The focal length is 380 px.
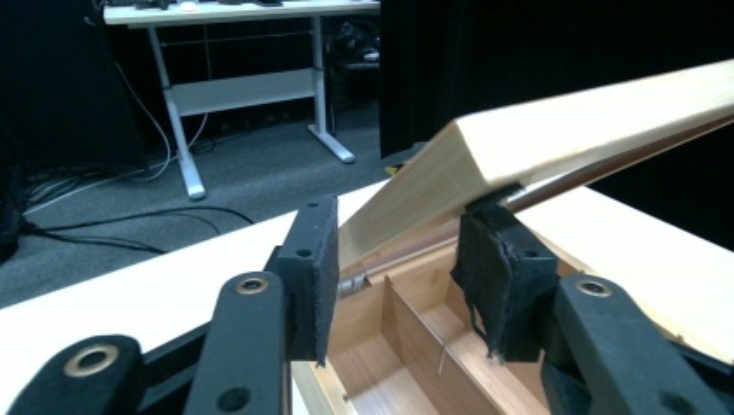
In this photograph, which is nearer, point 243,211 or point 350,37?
point 243,211

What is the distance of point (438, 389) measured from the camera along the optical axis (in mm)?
262

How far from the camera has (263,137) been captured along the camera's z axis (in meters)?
2.216

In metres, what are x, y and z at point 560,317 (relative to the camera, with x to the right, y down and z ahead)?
(0.036, 0.020, 0.069)

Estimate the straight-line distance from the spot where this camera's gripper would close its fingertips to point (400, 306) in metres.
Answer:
0.175

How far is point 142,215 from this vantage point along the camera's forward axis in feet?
5.034

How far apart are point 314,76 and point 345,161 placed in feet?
1.621

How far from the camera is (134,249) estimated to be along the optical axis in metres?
1.354

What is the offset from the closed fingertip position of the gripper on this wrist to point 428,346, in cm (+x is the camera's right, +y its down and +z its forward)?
(3.2, 8.8, 14.4)

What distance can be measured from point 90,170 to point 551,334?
2243 millimetres

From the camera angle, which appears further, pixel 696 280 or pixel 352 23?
pixel 352 23

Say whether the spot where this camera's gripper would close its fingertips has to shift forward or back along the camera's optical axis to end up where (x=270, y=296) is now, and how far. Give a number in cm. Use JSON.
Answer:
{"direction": "back", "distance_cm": 4.7}

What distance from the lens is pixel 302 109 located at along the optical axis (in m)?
2.507

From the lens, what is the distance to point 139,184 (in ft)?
5.689

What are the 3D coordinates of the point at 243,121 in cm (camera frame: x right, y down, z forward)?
(-76.1, -52.8, 230.1)

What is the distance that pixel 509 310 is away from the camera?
0.077 metres

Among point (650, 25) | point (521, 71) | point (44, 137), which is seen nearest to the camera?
point (650, 25)

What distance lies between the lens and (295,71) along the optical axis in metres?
1.984

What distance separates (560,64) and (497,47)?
29.1 centimetres

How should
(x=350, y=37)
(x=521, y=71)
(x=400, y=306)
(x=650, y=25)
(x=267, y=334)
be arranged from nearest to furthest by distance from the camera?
1. (x=267, y=334)
2. (x=400, y=306)
3. (x=650, y=25)
4. (x=521, y=71)
5. (x=350, y=37)

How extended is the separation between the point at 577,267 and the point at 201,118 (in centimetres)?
211.5

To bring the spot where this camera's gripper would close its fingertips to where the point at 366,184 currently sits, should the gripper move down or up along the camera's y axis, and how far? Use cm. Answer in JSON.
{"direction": "up", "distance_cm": 12.1}

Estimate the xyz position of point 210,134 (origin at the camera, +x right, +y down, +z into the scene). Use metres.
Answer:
(-0.916, -0.432, 2.188)

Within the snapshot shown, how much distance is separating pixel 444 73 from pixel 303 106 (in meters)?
1.151

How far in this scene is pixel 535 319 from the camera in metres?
0.078

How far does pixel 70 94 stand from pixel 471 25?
160.8 cm
